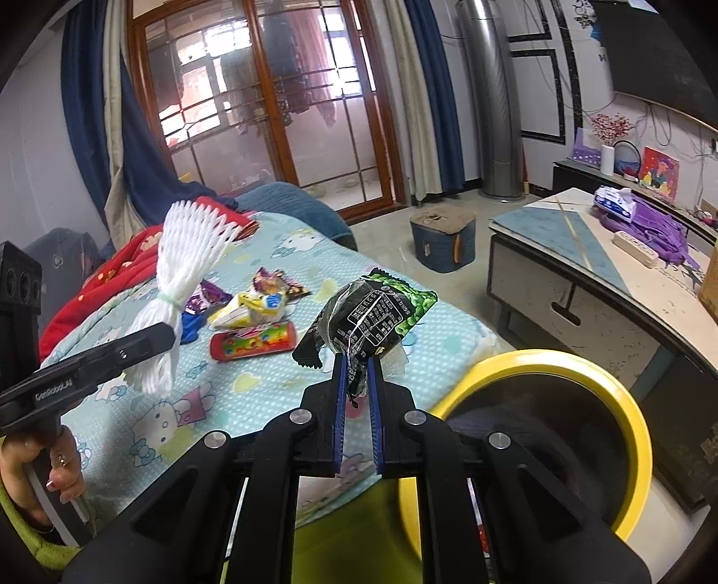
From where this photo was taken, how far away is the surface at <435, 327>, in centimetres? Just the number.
26.1
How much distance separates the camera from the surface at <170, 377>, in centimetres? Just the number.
14.0
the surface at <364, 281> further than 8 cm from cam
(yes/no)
Yes.
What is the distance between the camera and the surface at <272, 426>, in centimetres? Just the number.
7.2
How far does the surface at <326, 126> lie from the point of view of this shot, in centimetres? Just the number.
174.0
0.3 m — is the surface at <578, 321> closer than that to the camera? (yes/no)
No.
